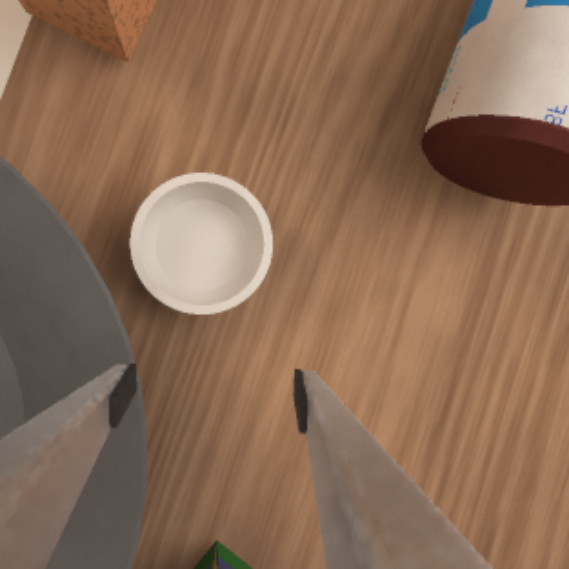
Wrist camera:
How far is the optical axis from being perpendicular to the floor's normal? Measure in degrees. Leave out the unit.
79
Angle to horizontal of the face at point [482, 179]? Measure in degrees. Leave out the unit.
90
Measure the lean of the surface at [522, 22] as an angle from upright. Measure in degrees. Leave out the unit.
39
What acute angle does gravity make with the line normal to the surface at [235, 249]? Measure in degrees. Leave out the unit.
0
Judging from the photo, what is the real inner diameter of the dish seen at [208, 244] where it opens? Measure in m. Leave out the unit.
0.045
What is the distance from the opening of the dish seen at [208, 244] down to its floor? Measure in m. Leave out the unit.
0.013
